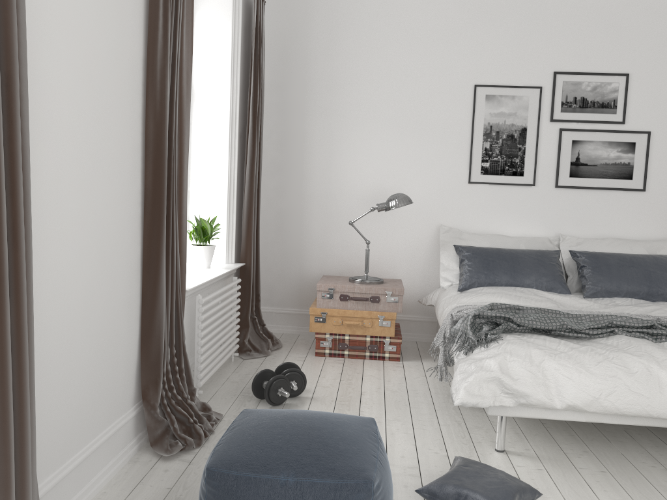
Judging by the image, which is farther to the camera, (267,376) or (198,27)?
(198,27)

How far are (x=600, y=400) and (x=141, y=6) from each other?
8.64ft

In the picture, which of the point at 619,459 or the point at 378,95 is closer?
the point at 619,459

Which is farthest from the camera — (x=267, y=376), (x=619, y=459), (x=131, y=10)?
(x=267, y=376)

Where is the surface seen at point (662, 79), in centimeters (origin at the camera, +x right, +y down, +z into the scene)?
(265, -137, 466)

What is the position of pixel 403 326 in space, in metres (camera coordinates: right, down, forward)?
(0.60, 0.66, 4.98)

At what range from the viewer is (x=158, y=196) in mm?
2585

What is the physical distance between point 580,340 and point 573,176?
216 centimetres

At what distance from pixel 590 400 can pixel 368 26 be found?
348 cm

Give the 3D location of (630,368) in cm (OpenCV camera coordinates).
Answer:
(135, 54, 264)

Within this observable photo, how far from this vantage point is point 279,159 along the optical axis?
4.95 meters

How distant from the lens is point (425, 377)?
392 centimetres

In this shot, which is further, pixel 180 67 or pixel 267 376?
pixel 267 376

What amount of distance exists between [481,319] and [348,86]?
8.48ft

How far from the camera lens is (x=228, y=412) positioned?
10.3 feet

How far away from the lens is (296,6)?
15.9ft

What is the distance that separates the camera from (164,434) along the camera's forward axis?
2657 millimetres

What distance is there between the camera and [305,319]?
5035mm

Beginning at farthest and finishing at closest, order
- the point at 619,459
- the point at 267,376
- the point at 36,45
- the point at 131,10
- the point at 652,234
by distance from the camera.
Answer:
1. the point at 652,234
2. the point at 267,376
3. the point at 619,459
4. the point at 131,10
5. the point at 36,45

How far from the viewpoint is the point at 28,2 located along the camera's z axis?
1.69 metres

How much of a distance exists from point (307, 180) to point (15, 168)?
3610mm

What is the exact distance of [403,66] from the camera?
15.8ft

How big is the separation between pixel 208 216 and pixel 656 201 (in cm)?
360
